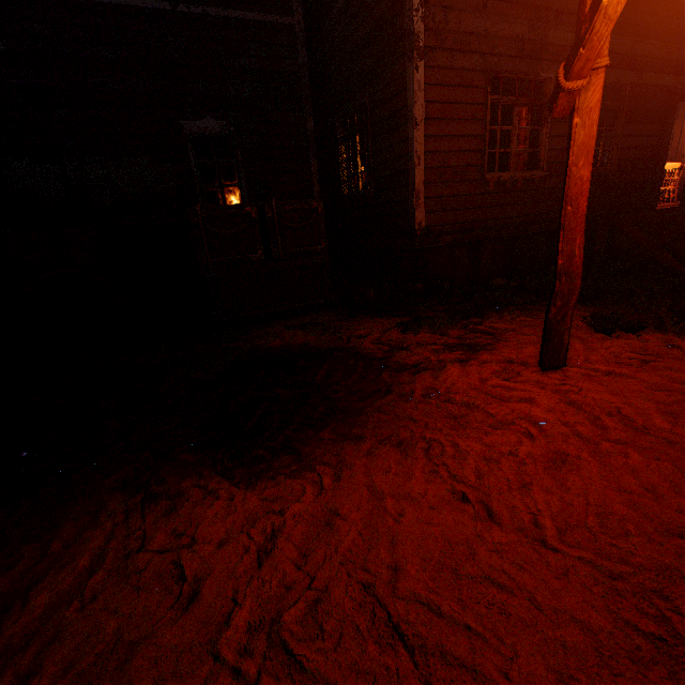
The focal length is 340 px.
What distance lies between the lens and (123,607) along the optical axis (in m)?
1.41

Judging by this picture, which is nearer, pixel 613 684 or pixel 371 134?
pixel 613 684

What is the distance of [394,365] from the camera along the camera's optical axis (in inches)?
136

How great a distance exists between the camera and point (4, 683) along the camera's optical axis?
1.21 m

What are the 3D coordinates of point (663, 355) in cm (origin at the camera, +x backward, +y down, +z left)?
(-315, 12, -295)

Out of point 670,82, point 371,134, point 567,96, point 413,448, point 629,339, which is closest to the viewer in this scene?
point 413,448

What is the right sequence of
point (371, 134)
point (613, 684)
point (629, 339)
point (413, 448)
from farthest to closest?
point (371, 134) > point (629, 339) > point (413, 448) > point (613, 684)

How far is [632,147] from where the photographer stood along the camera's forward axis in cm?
688

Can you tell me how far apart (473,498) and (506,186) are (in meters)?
5.80

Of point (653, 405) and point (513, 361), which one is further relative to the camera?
point (513, 361)

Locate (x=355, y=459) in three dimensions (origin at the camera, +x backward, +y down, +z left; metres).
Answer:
(-2.15, 0.74, -0.08)

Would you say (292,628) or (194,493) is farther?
(194,493)

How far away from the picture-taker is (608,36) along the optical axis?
7.38 feet

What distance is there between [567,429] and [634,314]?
10.2 ft

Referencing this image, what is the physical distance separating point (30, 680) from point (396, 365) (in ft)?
9.67

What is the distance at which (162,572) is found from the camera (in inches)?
61.2

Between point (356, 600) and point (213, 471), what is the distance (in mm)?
1208

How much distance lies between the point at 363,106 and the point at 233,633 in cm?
728

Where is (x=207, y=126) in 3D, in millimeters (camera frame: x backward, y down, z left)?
(-6375, -4014, 2520)

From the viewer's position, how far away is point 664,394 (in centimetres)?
254

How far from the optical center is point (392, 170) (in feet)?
18.7

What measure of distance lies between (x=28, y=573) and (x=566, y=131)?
8600 mm

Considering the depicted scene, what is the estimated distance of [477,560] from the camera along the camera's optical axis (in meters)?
1.48
